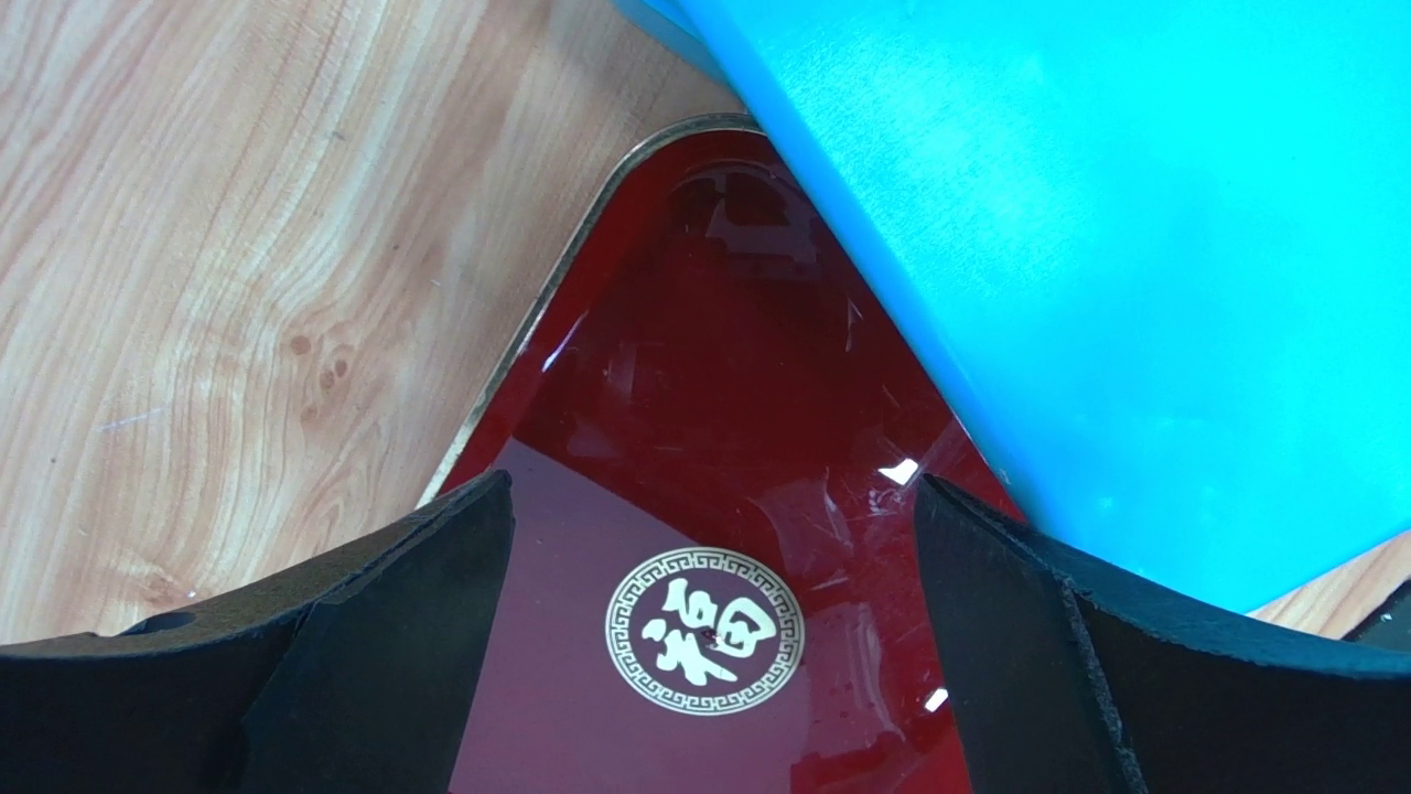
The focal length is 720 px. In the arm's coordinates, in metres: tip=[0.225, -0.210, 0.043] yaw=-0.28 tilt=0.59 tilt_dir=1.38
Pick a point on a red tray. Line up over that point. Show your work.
Red tray: at (712, 422)
Spot straight below the gripper: (721, 442)
Offset right in the image ≈ -0.001 m
Offset up in the image ≈ 0.005 m
Image right, in the arm's axes = (cos(yaw), sin(yaw)) = (cos(-0.28), sin(-0.28)) = (0.961, -0.276)
Image up, in the arm's axes = (-sin(yaw), cos(yaw)) = (0.276, 0.961)
Move = offset right * image right + offset up * image up = -0.001 * (0.961, -0.276) + 0.005 * (0.276, 0.961) = (0.000, 0.005) m
New position = tip + move = (0.225, -0.210) + (0.000, 0.005) = (0.225, -0.205) m
Length of the move = sqrt(0.000^2 + 0.005^2) = 0.005 m
Lined up to begin with (within 0.02 m)? 0.005 < 0.02, so yes
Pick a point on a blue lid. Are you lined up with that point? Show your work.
Blue lid: at (1105, 172)
Spot straight below the gripper: (721, 442)
Offset right in the image ≈ 0.055 m
Offset up in the image ≈ 0.064 m
Image right, in the arm's axes = (cos(yaw), sin(yaw)) = (cos(-0.28), sin(-0.28)) = (0.961, -0.276)
Image up, in the arm's axes = (-sin(yaw), cos(yaw)) = (0.276, 0.961)
Move = offset right * image right + offset up * image up = 0.055 * (0.961, -0.276) + 0.064 * (0.276, 0.961) = (0.071, 0.046) m
New position = tip + move = (0.225, -0.210) + (0.071, 0.046) = (0.296, -0.164) m
Length of the move = sqrt(0.071^2 + 0.046^2) = 0.085 m
Lined up (within 0.02 m)? 0.085 >= 0.02, so no
